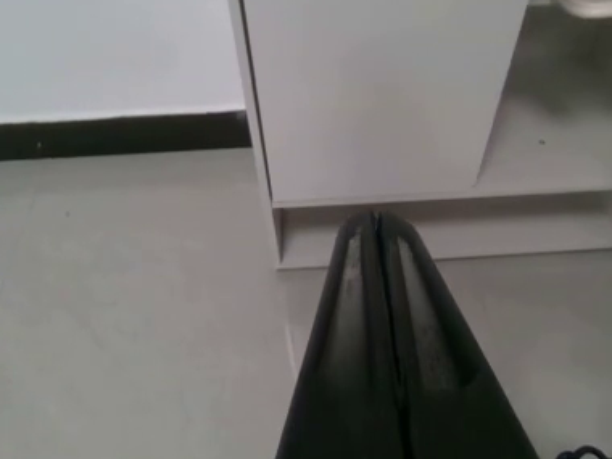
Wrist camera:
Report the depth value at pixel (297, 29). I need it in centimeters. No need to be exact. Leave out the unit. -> 39
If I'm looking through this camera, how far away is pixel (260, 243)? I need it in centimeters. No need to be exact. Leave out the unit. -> 66
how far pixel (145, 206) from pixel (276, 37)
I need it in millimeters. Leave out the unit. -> 379
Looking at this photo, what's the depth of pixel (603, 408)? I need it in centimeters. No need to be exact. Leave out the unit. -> 52
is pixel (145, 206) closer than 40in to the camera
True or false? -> True.
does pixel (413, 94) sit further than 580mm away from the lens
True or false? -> False.
